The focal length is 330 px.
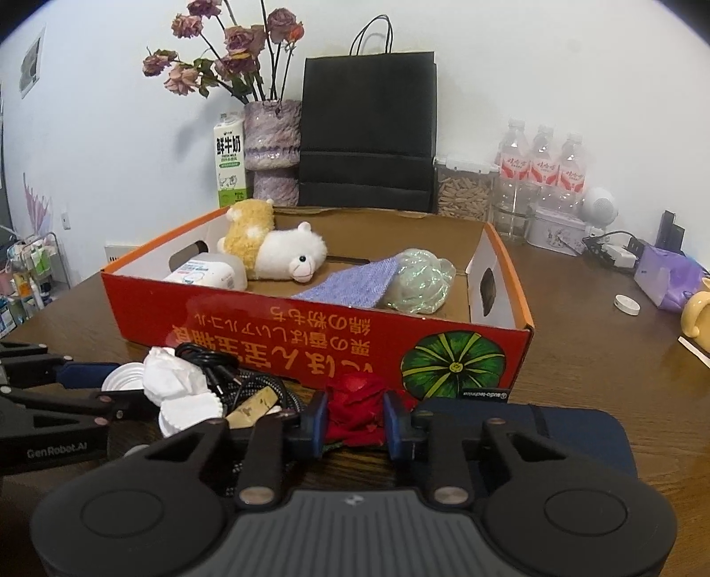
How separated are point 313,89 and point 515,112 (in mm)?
400

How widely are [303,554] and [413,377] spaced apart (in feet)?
0.512

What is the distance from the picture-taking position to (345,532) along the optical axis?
0.046 metres

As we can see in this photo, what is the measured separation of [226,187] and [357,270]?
20.74 inches

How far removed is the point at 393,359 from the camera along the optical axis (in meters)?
0.187

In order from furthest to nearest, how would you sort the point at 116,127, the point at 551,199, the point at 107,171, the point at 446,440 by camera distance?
1. the point at 107,171
2. the point at 116,127
3. the point at 551,199
4. the point at 446,440

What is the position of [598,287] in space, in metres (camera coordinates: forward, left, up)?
(0.381, -0.351, 0.048)

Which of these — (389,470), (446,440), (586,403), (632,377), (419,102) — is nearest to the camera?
(446,440)

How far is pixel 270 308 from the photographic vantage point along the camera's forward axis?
0.617ft

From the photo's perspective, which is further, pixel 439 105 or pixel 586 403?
pixel 439 105

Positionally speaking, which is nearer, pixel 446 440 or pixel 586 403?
pixel 446 440

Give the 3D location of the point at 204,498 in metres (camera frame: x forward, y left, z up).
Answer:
(0.051, 0.028, -0.033)

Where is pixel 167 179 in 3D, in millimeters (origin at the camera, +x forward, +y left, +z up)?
(821, 574, 432)

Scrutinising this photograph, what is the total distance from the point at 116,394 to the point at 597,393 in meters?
0.339

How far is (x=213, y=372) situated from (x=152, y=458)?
134mm

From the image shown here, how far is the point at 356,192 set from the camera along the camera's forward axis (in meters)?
0.583

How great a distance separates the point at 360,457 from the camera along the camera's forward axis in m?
0.176

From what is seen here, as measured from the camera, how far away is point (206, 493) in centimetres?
5.2

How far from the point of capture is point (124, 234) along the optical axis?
3.250ft

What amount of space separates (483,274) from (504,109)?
0.466 meters

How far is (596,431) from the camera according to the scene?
0.146 m

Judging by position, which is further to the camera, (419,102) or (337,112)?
(337,112)

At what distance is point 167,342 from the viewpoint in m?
0.238
